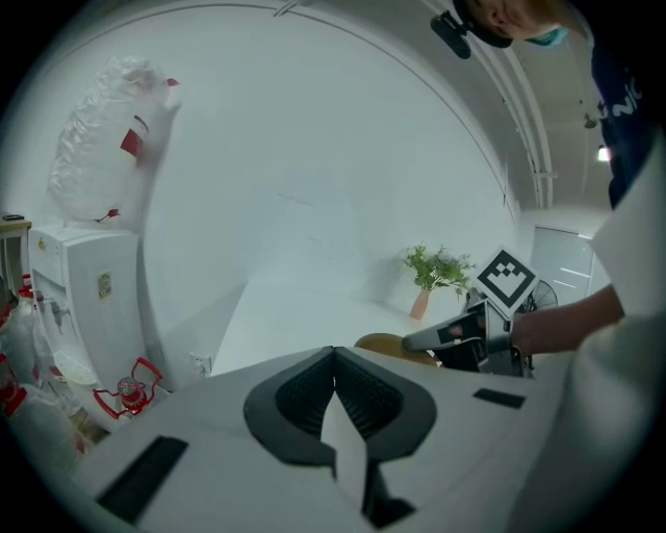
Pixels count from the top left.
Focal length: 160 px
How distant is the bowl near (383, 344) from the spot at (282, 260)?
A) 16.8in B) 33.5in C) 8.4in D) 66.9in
A
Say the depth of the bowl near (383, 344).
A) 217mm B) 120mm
A
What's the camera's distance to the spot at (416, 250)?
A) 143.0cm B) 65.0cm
B
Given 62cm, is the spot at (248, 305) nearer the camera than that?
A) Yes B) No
A
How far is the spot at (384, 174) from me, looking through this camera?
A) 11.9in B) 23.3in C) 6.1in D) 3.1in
B
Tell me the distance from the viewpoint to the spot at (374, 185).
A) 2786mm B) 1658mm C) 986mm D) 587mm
D
